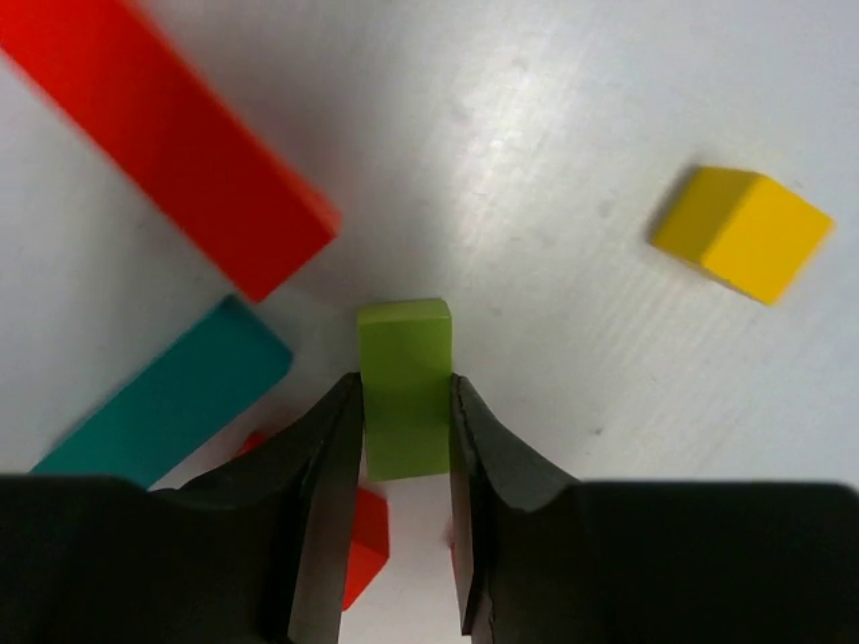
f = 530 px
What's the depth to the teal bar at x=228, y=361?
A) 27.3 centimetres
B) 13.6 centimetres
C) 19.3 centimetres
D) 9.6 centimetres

B

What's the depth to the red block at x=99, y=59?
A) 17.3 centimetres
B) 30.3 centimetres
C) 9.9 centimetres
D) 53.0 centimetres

C

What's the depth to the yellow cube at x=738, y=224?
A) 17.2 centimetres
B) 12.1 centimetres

B

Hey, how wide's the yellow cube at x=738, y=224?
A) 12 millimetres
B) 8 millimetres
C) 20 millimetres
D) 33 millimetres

D

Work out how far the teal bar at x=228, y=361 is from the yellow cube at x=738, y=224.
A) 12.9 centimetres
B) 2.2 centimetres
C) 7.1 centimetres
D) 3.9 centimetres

A

